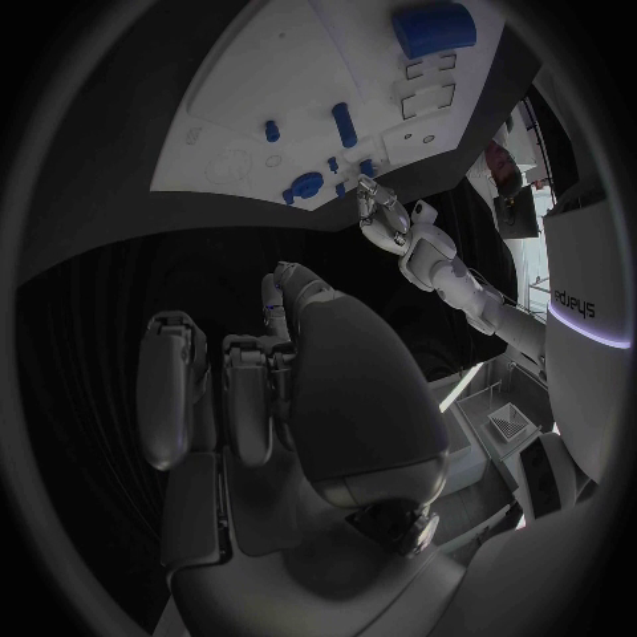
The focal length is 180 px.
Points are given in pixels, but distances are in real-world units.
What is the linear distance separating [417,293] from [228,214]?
1.15 m

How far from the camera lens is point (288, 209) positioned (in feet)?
1.33

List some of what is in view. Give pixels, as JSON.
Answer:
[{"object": "board", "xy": [254, 93]}]

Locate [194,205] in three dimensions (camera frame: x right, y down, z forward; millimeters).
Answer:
(-189, -142, 221)

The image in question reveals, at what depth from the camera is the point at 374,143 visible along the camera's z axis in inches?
8.69

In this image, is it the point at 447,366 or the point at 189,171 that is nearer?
the point at 189,171

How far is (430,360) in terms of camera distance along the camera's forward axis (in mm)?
1141

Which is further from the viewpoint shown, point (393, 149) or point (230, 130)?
point (393, 149)

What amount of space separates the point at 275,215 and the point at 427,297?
1.09m

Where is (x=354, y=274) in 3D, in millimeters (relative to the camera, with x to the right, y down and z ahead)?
(258, -220, 1101)

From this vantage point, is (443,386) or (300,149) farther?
(443,386)

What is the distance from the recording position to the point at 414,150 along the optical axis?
0.819 feet

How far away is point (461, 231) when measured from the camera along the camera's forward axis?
3.553 feet

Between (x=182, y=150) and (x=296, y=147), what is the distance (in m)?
0.14

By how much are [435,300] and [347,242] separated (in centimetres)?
69.5

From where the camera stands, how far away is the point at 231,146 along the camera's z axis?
15.1cm

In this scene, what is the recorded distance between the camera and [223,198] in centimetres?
24.6

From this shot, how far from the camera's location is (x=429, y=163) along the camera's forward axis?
1.043 feet
